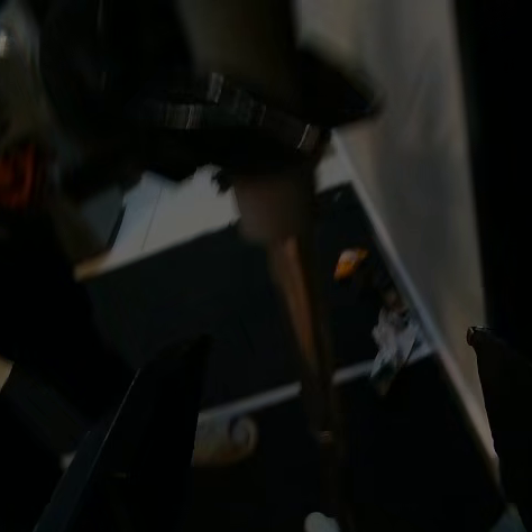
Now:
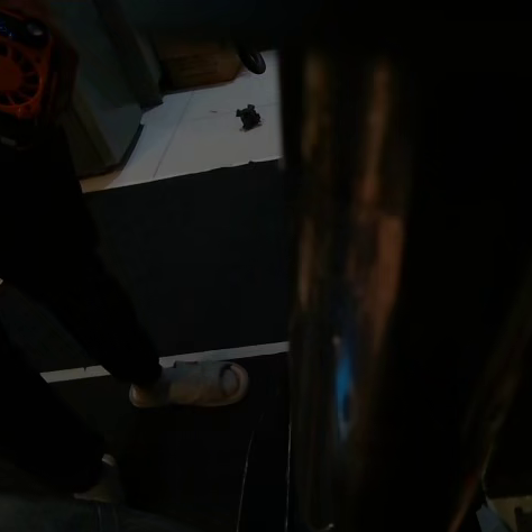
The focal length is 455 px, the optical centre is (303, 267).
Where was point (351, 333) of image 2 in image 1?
moved
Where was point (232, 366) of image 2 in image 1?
[240, 420]
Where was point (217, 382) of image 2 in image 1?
[227, 438]
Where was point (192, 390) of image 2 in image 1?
[204, 450]
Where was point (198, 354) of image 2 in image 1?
[205, 414]
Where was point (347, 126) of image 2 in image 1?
moved
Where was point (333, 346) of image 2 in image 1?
moved
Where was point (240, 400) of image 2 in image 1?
[253, 452]
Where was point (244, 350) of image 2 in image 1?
[249, 403]
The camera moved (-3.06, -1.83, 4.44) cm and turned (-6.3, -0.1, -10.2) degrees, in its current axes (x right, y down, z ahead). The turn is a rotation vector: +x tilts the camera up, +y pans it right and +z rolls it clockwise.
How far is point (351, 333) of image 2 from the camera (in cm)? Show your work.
Match in image 1: it moved, so can't triangulate
Depth ≈ 8.1 cm
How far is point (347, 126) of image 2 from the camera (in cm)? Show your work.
Match in image 1: it moved, so can't triangulate
Depth ≈ 8.0 cm
